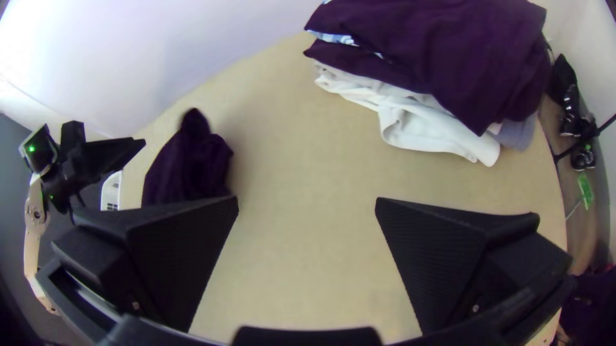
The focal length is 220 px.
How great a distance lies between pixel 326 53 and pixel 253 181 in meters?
0.241

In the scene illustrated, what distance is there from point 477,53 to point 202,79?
764 millimetres

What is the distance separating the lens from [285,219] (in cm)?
32.8

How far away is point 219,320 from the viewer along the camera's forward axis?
12.18 inches

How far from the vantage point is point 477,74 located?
162 mm

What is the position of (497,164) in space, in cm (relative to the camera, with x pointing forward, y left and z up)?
(21.8, -25.9, -2.4)

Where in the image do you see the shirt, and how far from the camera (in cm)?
(190, 163), 34.8 cm

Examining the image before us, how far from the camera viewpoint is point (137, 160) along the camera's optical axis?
2.038 feet

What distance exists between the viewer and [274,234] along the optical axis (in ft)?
1.071

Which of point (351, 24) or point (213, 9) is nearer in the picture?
point (351, 24)

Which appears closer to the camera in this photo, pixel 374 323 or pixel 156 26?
pixel 374 323

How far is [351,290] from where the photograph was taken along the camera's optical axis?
0.828 feet

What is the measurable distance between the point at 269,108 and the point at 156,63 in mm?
492

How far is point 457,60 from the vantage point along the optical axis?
0.572 feet

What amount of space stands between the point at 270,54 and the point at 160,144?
1.403ft

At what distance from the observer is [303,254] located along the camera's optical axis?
29.9 centimetres

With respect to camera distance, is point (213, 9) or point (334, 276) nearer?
point (334, 276)

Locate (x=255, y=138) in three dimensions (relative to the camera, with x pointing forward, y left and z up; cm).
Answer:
(40.3, 10.0, 1.5)
